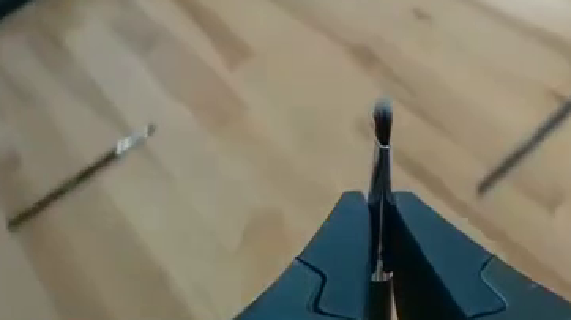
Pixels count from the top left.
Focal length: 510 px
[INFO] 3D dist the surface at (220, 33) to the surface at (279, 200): 20.0 centimetres
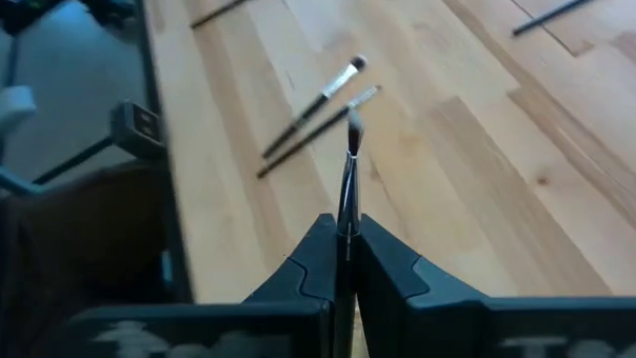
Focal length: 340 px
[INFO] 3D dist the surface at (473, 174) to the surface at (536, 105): 7.3 centimetres
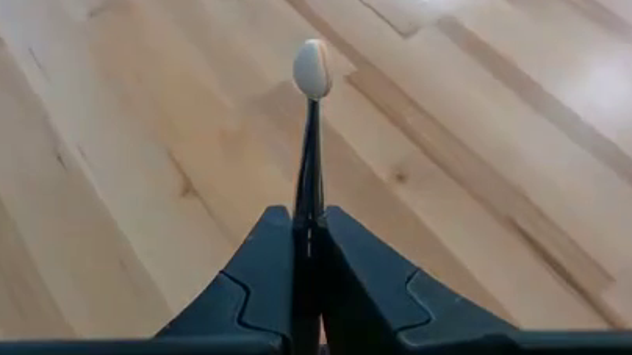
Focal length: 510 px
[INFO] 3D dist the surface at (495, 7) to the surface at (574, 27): 5.6 centimetres
